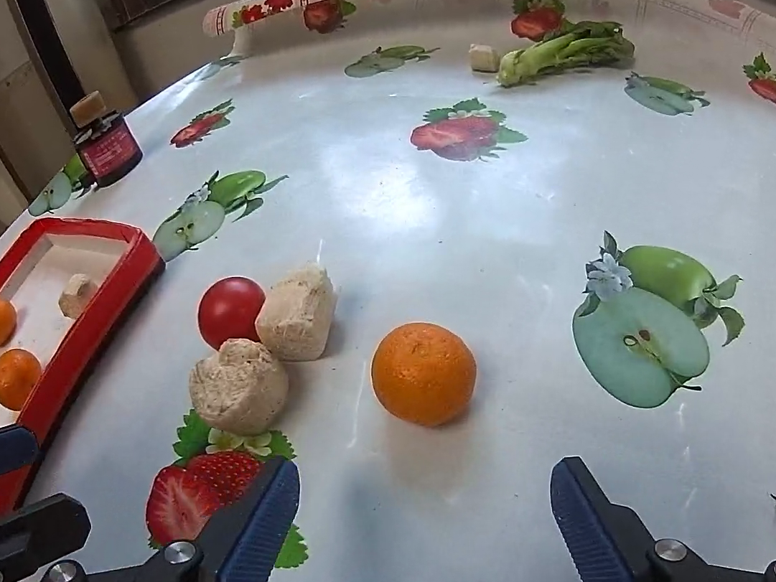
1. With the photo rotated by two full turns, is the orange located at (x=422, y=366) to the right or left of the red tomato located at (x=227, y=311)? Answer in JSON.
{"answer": "right"}
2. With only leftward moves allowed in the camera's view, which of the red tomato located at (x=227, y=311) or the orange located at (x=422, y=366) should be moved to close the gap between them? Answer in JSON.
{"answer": "the orange"}
